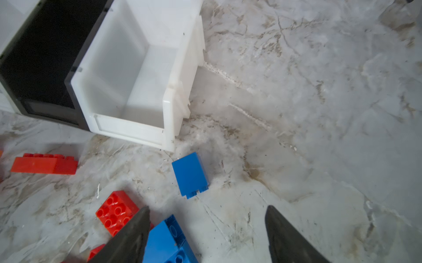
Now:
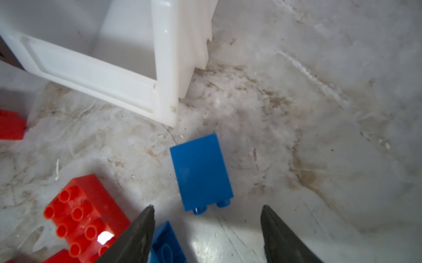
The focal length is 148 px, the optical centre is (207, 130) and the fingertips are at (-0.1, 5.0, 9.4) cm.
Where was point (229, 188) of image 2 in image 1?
[205, 179]
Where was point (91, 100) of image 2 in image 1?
[121, 143]
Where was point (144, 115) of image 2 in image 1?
[156, 147]
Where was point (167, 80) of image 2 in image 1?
[169, 127]
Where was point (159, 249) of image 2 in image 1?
[168, 225]
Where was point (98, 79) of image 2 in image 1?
[130, 131]
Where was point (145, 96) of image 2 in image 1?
[157, 137]
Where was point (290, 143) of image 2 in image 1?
[242, 154]
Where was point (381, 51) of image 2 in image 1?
[282, 98]
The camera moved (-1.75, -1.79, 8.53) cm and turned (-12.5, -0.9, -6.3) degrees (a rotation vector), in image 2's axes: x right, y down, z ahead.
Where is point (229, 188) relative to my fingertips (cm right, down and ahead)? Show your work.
In image 1: (205, 179)
Lens distortion: small
With the camera's turn undone = (205, 179) rotated by (12.5, 0.9, 6.3) degrees = (204, 145)
Disparity in y = 145 - 188 = -43 px
Pixels from centre = 145 - 130 = 15 px
Depth = (focal length × move down - pixels from centre × move ahead) / disparity = (148 × (-1.79) - 15 × 8.53) / (-43) = (-264.92 - 127.95) / (-43) = -392.87 / (-43) = 9.1 cm
Right of the camera ≈ 1.3 cm
Down from the camera ≈ 3.4 cm
From the fingertips = (right, down, depth) - fingertips = (1.3, 3.4, 9.1) - (-0.1, 5.0, 9.4) = (1.4, -1.6, -0.3) cm
If I closed now, would that point be between the fingertips? maybe
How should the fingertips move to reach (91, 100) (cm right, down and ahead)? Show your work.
In image 1: (121, 143)
Lens distortion: small
With the camera's turn undone = (121, 143) rotated by (12.5, 0.9, 6.3) degrees = (124, 101)
Disparity in x = 124 - 91 = 33 px
Pixels from centre = 124 - 207 = -83 px
Depth = (focal length × move right - pixels from centre × move ahead) / disparity = (148 × (-1.75) - (-83) × 8.53) / 33 = (-259 - (-707.99)) / 33 = 448.99 / 33 = 13.6 cm
Right of the camera ≈ -10.7 cm
Down from the camera ≈ -2.6 cm
From the fingertips = (right, down, depth) - fingertips = (-10.7, -2.6, 13.6) - (-0.1, 5.0, 9.4) = (-10.6, -7.6, 4.2) cm
If I closed now, would that point be between the fingertips? no
